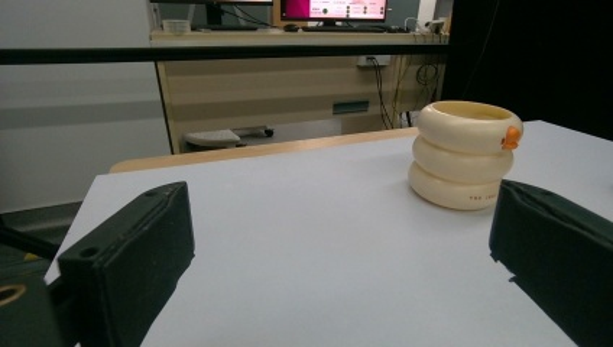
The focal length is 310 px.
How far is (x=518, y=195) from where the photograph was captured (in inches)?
3.13

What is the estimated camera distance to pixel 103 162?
1.330 m

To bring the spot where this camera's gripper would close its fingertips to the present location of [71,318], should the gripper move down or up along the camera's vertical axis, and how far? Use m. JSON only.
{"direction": "down", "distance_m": 0.018}

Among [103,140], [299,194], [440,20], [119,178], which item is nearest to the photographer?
[299,194]

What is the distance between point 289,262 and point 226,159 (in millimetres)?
276

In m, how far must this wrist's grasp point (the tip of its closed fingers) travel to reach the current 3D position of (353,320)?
0.136

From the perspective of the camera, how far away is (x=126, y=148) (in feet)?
4.386

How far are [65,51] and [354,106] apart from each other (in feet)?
4.002

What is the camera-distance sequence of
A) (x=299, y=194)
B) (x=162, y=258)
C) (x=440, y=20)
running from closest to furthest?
(x=162, y=258) < (x=299, y=194) < (x=440, y=20)

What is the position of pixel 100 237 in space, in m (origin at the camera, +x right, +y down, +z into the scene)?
(-0.041, 0.013, 0.061)

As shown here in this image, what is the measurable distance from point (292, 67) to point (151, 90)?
0.620 metres

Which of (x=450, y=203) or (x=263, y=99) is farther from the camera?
(x=263, y=99)

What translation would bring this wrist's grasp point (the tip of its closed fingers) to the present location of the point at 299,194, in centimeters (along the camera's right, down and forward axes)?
(-1.8, 1.7, 25.3)

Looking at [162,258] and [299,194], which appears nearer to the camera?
[162,258]

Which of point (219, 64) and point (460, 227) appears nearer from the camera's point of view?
point (460, 227)

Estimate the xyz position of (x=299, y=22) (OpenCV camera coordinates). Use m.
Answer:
(-0.039, -0.821, 1.697)

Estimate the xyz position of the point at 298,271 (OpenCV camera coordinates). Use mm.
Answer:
(-7, 79, 253)

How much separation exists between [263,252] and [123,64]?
126.1cm

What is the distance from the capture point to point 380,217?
32.6 cm

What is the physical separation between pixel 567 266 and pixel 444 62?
1.888 meters

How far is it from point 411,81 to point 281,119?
2.466ft

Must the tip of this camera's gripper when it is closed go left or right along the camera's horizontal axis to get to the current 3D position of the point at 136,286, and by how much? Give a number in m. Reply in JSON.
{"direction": "left", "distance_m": 0.045}

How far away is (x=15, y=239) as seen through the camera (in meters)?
1.077

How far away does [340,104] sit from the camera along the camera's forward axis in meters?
1.634

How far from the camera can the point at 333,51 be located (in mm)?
1176

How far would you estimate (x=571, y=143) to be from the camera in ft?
1.736

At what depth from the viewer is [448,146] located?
31.0 centimetres
